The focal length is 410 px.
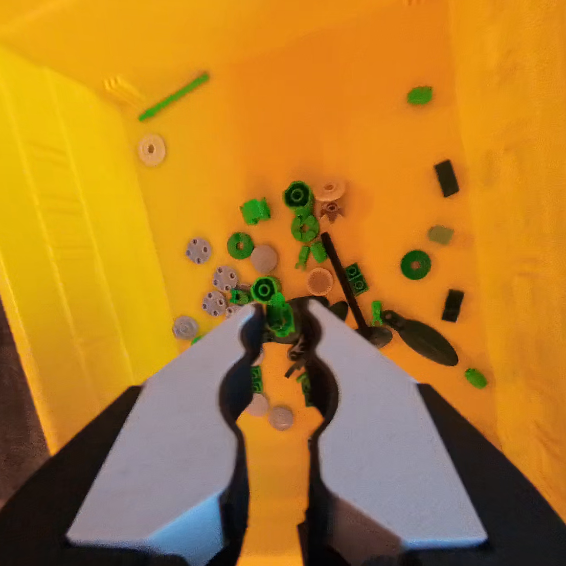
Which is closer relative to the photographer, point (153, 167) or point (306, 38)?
point (306, 38)

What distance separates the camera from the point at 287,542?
235 millimetres

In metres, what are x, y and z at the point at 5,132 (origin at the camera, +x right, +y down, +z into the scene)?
(-0.119, -0.062, 0.189)

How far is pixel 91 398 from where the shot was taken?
19.6 centimetres

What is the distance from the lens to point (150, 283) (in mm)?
255

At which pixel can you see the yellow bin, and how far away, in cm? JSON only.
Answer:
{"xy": [538, 224], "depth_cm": 14.9}

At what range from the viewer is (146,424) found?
3.22 inches

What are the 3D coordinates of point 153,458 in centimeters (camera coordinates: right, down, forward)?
(-2.4, 3.3, 7.4)

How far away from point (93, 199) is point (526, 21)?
0.199 metres

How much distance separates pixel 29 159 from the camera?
0.645ft

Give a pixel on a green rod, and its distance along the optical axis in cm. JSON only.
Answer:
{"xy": [174, 96], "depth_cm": 24.9}

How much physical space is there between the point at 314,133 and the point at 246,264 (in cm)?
8.0

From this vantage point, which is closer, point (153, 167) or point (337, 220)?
point (337, 220)

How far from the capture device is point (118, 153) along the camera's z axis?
0.828ft

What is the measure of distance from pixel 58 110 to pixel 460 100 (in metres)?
0.196

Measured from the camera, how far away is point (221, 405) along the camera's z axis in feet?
0.286

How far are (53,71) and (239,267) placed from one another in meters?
0.131

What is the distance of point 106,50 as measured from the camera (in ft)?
0.705
